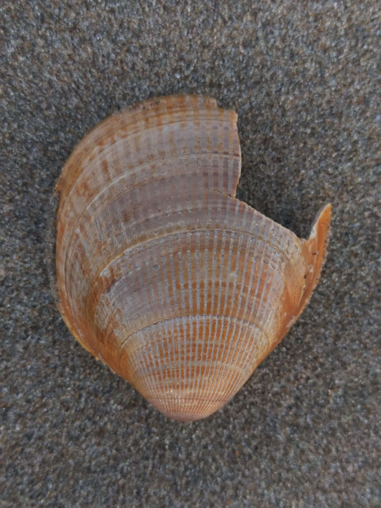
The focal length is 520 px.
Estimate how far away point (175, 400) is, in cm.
8.3
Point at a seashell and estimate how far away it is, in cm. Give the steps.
Location: (175, 255)
Endpoints: (132, 108), (218, 407)
Apparent size = √((218 − 132)² + (407 − 108)²) = 311 px
True size ≈ 4.9 cm
Depth = focal length × true size ÷ apparent size = 520 × 4.9 ÷ 311 = 8.2 cm
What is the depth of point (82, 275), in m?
0.086
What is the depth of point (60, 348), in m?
0.095
